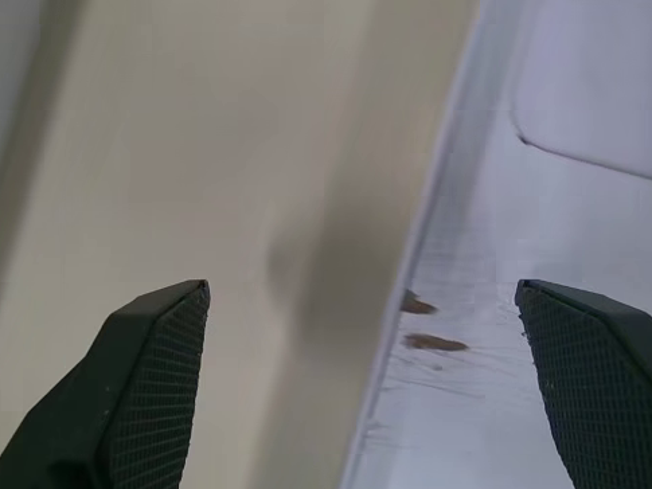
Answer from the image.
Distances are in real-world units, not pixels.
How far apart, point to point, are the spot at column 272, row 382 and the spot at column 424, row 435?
0.036 meters
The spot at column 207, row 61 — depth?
0.124 meters
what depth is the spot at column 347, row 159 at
0.121 meters
